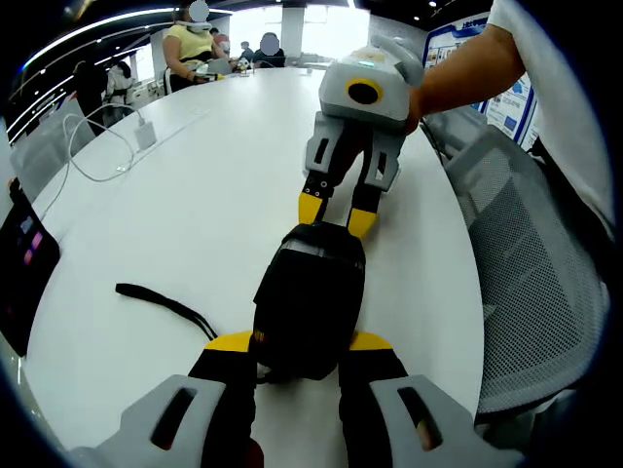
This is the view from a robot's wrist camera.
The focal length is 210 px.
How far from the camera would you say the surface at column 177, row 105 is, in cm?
53.8 cm

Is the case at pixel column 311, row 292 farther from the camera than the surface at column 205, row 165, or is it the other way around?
the surface at column 205, row 165

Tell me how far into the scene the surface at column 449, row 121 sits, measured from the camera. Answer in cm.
102.3 cm

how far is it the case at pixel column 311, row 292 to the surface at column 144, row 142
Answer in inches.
18.3 in

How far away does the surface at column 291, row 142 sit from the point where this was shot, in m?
0.327 m

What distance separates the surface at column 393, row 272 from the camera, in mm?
185 mm

